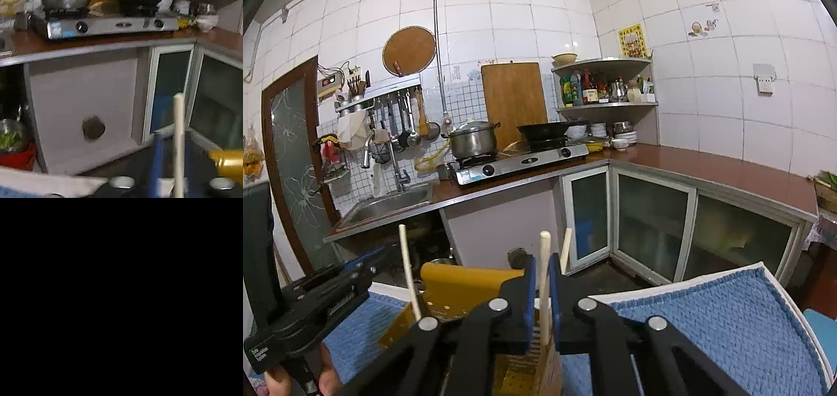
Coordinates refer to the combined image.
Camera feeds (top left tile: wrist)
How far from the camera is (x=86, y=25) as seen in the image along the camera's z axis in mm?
903

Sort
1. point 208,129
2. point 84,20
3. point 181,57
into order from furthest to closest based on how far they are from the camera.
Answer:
point 208,129
point 181,57
point 84,20

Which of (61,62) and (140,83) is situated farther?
(140,83)

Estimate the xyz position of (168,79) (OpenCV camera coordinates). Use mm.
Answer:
(257, -103, 1228)

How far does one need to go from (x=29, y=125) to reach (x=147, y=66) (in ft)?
2.051

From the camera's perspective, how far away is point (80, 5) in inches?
37.85

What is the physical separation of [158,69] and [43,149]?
2.247ft

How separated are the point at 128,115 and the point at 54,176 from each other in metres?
0.961

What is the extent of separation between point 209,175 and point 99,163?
3.955ft

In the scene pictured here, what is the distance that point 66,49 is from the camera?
2.715 feet

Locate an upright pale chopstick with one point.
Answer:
(179,181)

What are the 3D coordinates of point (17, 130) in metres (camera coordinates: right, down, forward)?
(-0.524, 0.158, 1.044)

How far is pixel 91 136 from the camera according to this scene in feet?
3.822

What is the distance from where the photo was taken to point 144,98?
3.925ft

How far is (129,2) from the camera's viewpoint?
113.1cm

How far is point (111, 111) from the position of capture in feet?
3.895

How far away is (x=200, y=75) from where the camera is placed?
4.086 feet

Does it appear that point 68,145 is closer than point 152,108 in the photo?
Yes
